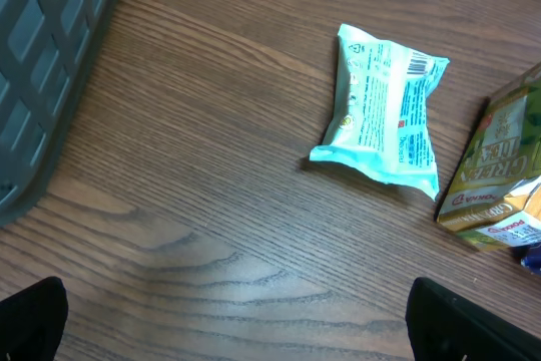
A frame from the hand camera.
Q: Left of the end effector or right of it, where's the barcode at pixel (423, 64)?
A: right
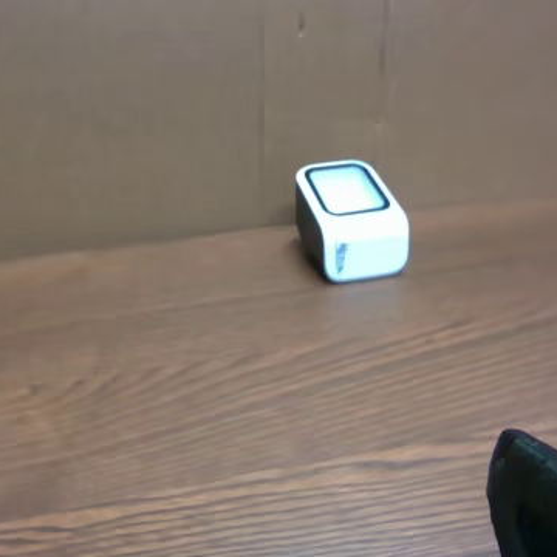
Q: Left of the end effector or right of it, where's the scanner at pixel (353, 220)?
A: right
